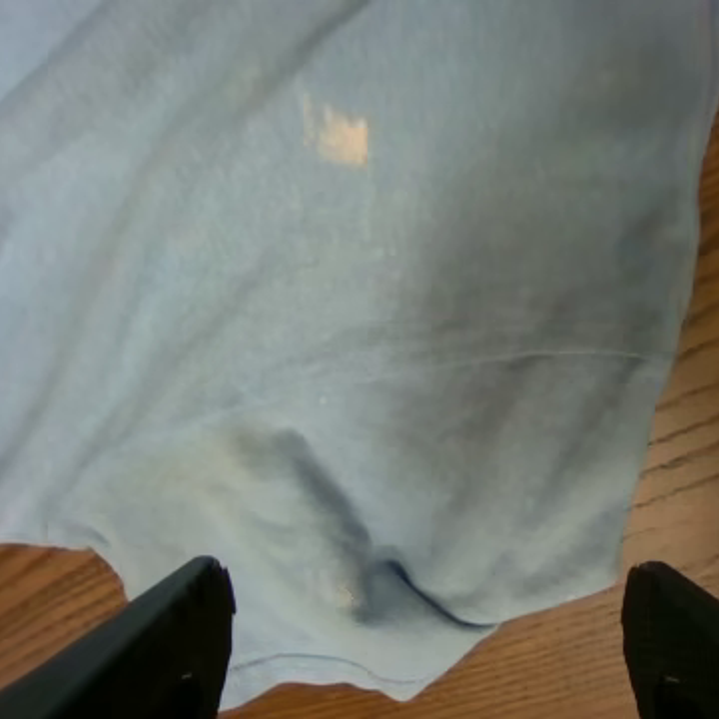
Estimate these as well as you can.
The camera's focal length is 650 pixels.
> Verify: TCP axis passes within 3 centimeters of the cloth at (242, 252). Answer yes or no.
no
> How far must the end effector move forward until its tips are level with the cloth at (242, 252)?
That'd be 10.9 centimeters.
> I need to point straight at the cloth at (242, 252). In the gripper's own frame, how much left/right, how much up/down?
You'd move 5.3 centimeters to the left and 2.1 centimeters up.
